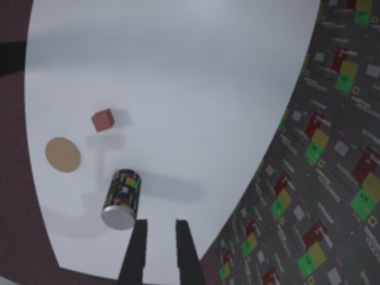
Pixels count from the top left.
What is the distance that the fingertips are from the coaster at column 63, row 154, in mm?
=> 364 millimeters
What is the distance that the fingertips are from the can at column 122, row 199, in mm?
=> 235 millimeters
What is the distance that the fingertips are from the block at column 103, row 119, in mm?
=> 267 millimeters
